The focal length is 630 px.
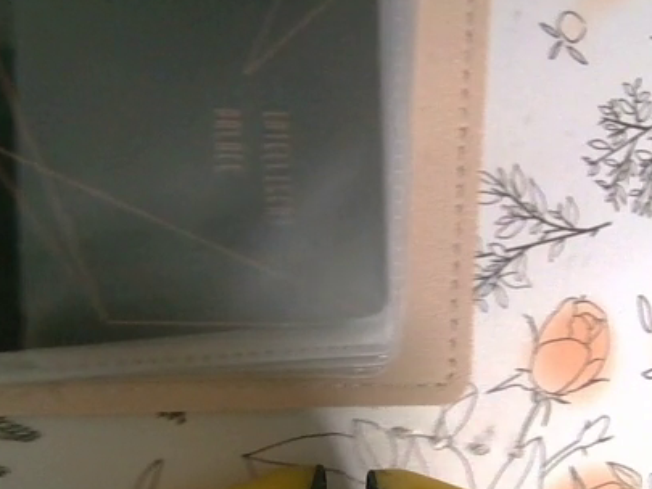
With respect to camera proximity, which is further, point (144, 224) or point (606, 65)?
point (606, 65)

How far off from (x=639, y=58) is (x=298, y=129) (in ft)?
0.23

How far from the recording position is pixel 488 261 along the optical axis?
10.5 cm

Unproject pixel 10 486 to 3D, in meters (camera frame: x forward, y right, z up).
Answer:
(0.079, -0.040, -0.031)

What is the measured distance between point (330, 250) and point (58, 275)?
0.124 feet

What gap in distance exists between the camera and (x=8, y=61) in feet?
0.26

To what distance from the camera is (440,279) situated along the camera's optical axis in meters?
0.10

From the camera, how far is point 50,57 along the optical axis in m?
0.08

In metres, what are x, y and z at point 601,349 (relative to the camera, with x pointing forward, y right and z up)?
(0.114, 0.051, -0.020)

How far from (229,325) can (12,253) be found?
0.03 metres

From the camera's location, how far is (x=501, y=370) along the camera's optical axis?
106mm

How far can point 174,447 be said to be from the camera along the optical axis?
0.09m

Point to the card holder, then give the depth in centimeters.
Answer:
[443, 201], 10.2 centimeters

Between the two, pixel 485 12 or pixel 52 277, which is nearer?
pixel 52 277

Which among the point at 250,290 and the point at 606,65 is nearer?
the point at 250,290

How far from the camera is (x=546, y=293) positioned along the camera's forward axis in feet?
0.36

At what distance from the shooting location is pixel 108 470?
0.08 metres
